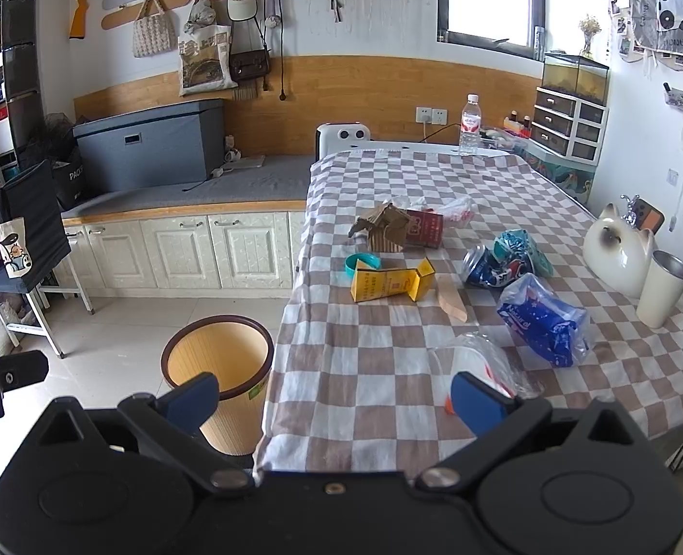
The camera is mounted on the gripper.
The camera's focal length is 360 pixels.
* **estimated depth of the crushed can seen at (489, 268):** 18 in.
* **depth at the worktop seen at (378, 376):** 14 in.
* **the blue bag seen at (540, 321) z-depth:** 16 in.
